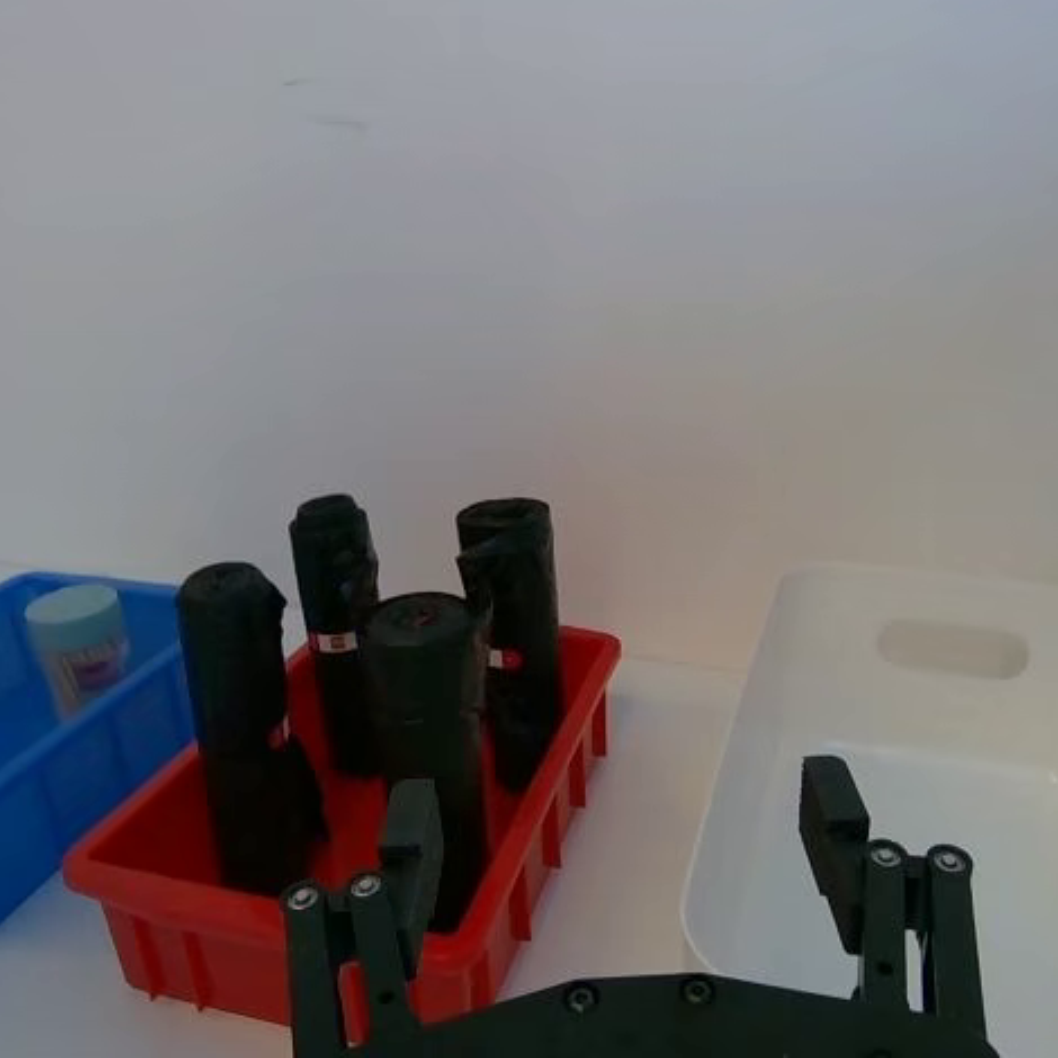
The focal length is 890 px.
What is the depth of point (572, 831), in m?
0.47
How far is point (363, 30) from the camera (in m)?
0.52
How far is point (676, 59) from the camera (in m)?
0.48
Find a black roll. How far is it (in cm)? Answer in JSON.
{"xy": [266, 804], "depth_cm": 39.6}
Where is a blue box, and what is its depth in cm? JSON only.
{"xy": [50, 777], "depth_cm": 42.5}
